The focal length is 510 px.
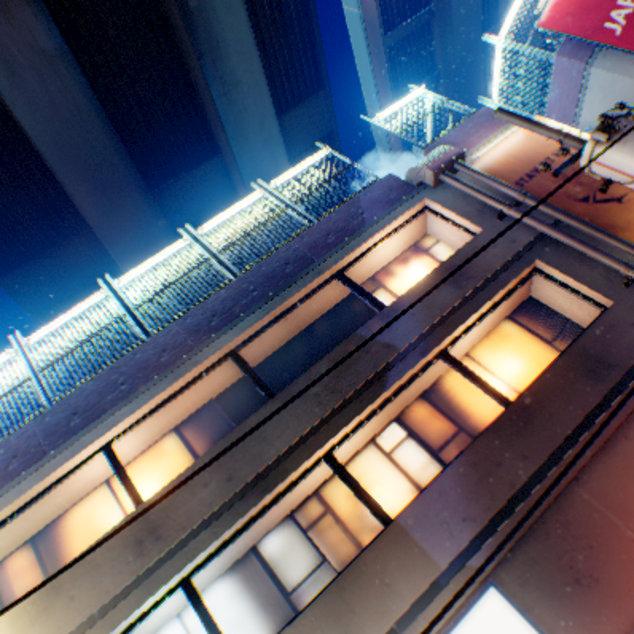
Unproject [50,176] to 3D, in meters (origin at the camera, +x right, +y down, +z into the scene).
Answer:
(-10.36, -5.50, 20.44)

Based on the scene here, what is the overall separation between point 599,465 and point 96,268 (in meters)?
21.8

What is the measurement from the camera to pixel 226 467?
337 inches

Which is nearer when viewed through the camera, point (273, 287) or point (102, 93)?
point (273, 287)

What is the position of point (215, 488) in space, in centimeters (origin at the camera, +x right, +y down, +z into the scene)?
(-162, 278, 837)

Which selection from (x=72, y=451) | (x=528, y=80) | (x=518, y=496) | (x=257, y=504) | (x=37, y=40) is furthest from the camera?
(x=528, y=80)

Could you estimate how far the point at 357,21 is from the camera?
83.5 feet

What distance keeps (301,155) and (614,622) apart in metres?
25.2

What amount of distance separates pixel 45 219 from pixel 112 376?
13.9 m

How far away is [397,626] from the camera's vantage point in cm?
667

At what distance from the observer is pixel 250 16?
21.7m

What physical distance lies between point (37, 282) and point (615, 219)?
2172 centimetres

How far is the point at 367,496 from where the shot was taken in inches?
314

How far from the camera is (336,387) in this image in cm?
906

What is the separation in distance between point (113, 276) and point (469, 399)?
1980 centimetres

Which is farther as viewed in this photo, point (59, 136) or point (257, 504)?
point (59, 136)

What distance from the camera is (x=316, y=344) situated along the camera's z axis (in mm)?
11058

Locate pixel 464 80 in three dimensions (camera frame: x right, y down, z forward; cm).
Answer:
(836, -1333, 2826)

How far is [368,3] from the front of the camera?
78.8 ft

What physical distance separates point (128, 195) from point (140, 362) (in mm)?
12902

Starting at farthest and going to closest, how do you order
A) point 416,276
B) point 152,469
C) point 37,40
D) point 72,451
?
point 37,40, point 416,276, point 152,469, point 72,451

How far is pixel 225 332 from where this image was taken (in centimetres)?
1037

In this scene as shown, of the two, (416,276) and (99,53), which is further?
(99,53)
